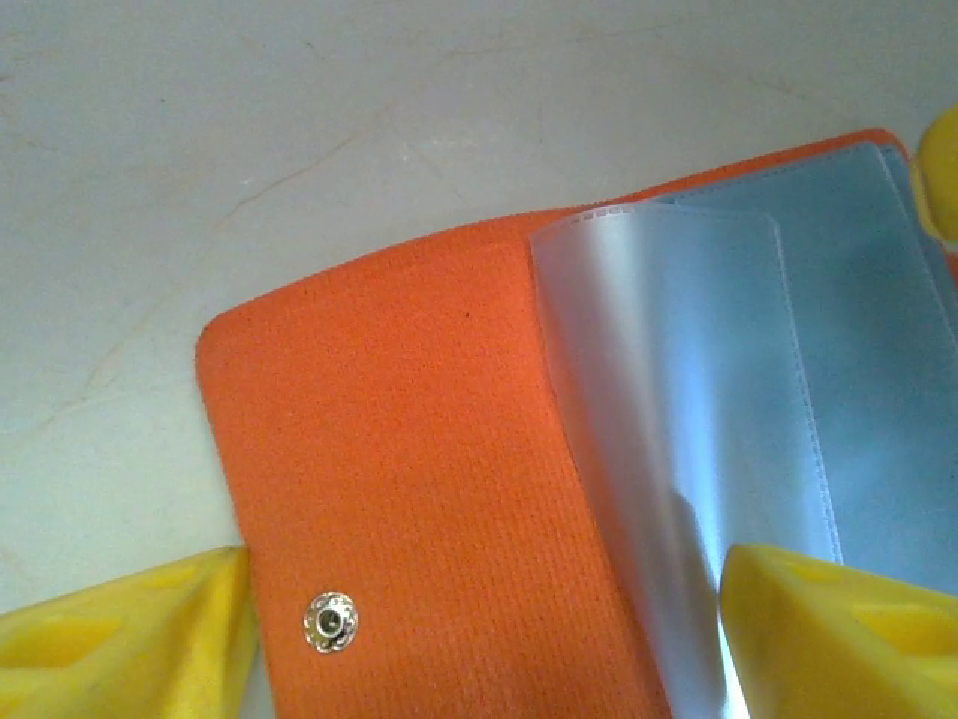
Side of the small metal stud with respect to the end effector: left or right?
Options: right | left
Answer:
left
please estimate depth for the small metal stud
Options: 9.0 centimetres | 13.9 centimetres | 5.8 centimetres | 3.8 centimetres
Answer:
9.0 centimetres
